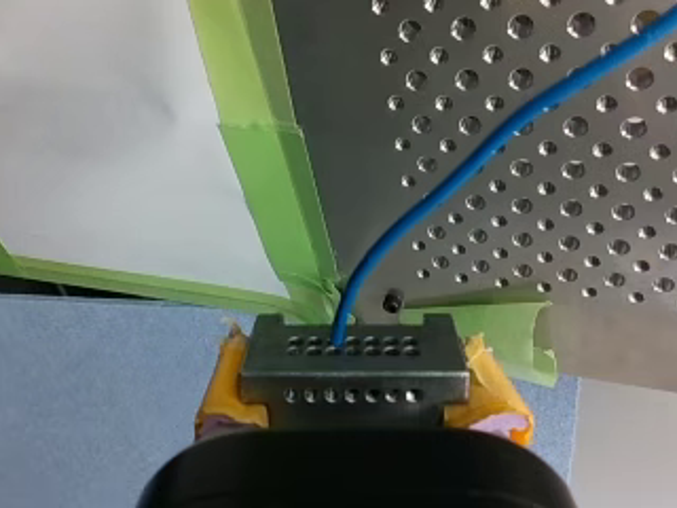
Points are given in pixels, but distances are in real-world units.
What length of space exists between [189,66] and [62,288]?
279 mm

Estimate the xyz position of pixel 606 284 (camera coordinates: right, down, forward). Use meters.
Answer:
(0.124, 0.014, 0.296)

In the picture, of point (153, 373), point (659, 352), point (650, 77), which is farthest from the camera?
point (153, 373)

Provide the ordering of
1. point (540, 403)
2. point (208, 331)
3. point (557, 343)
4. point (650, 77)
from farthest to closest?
point (208, 331) > point (540, 403) > point (557, 343) > point (650, 77)

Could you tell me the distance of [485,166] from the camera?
0.274 metres

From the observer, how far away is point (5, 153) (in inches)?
15.92

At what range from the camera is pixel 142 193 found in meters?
0.375

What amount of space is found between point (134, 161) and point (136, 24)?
0.088 metres

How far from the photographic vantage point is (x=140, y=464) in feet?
1.814

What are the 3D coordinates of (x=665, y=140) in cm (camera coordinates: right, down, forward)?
(12.1, -4.2, 23.8)

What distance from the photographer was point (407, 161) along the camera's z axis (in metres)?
0.286

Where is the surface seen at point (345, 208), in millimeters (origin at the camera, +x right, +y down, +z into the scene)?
(4, -23, 321)

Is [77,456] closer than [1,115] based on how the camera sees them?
No

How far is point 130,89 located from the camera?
31.9 cm

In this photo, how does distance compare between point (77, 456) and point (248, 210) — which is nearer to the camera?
point (248, 210)

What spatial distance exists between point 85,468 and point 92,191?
0.303 meters

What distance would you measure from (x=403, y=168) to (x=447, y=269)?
0.065m

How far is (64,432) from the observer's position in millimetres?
553

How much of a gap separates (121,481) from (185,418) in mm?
116

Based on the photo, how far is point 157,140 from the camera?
1.103ft

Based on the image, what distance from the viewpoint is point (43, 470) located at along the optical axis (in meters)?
0.587

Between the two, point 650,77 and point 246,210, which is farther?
point 246,210

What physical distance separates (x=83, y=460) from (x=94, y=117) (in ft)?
1.156
